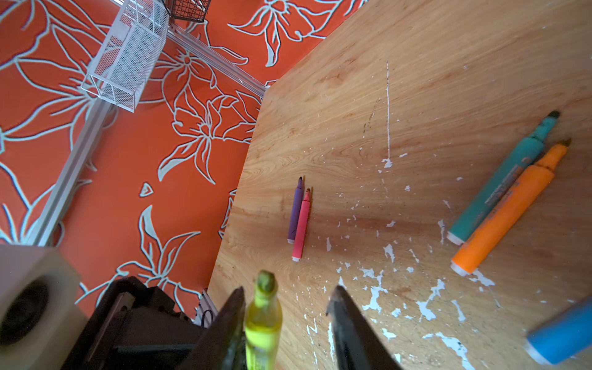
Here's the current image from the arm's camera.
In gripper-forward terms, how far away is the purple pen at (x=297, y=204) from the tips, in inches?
10.8 in along the approach axis.
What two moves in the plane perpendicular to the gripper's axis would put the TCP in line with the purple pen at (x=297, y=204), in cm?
You'd move 1.9 cm to the right and 13.4 cm down.
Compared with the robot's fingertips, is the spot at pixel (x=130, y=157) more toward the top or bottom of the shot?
The spot at pixel (x=130, y=157) is nearer the top of the shot than the robot's fingertips.
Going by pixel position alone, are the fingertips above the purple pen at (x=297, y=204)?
No.
